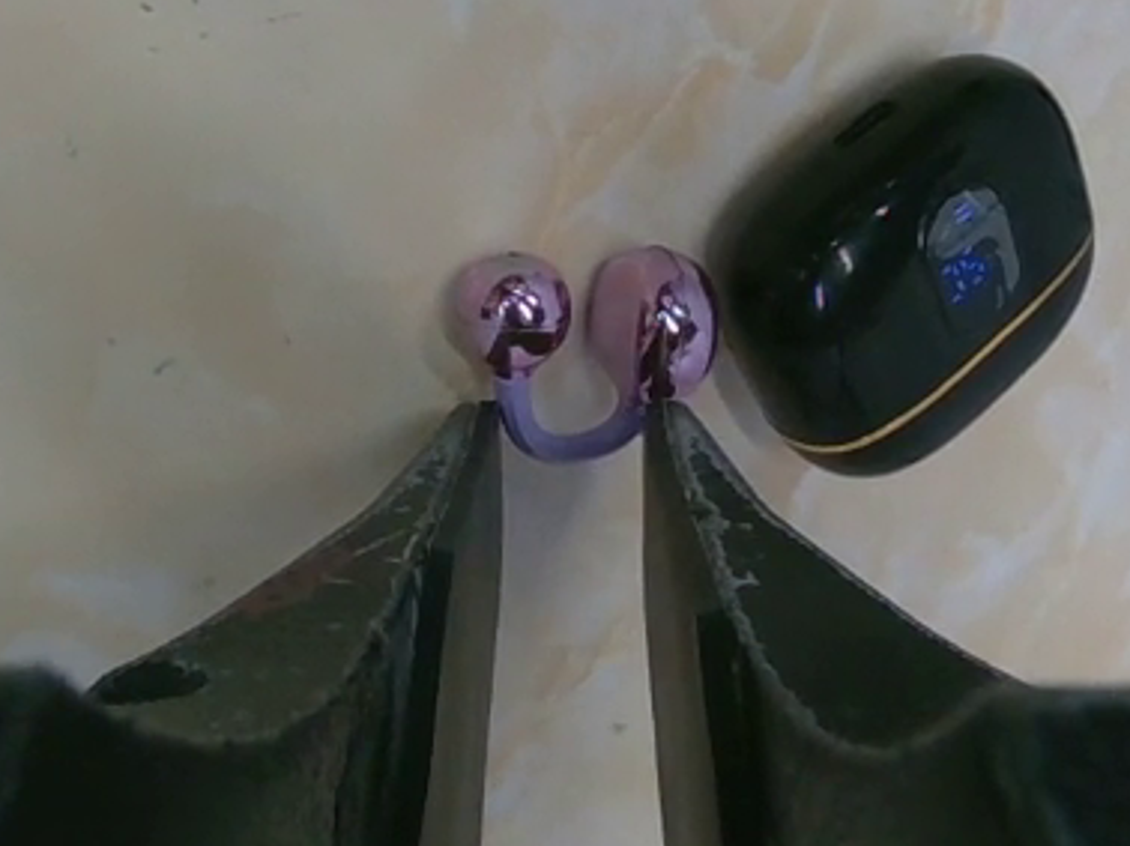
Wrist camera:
What's the distance between the black case at [907, 258] and the purple earbud at [524, 309]? In cm, please. Just the number.
=> 4.5
The black case width? In cm, please. Just the number.
=> 5.1
